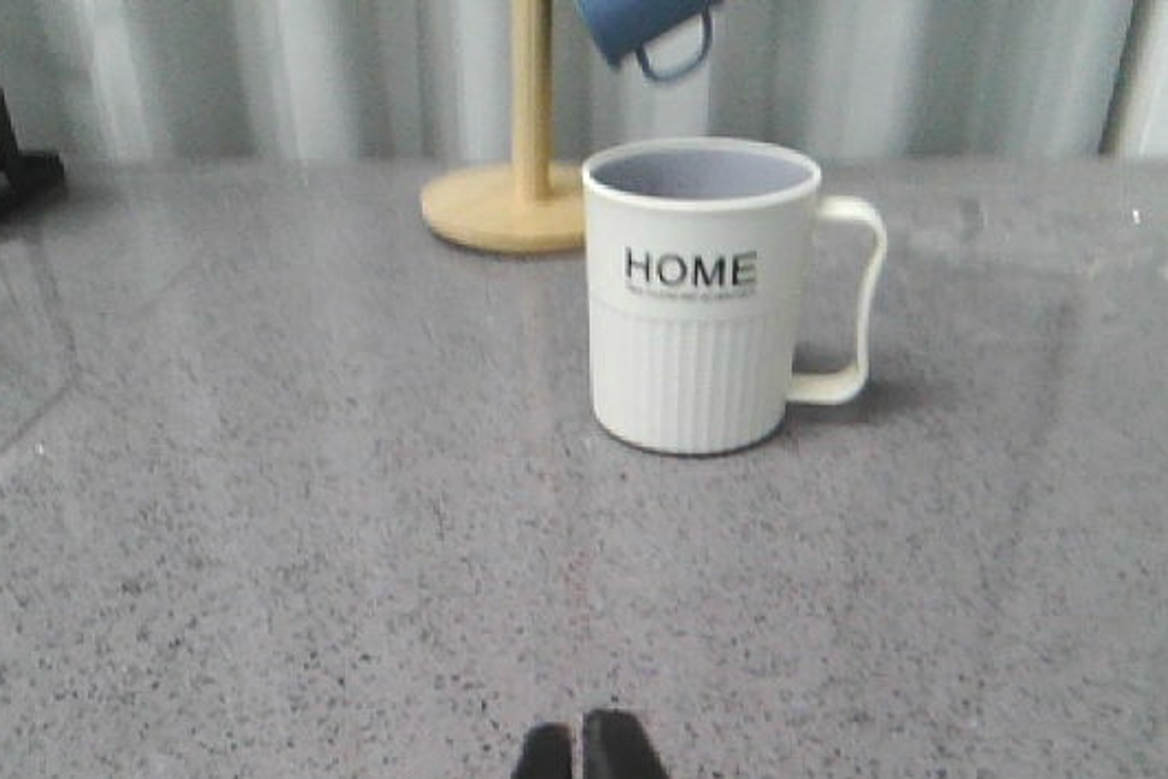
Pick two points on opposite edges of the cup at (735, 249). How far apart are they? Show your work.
Real size ≈ 11.7 cm
Opposite edges: (732, 140), (741, 445)
Size in pixels = √((741 - 732)² + (445 - 140)²) = 305 px
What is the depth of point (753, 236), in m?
0.363
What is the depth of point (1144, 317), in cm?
51.0
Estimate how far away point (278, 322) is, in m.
0.517
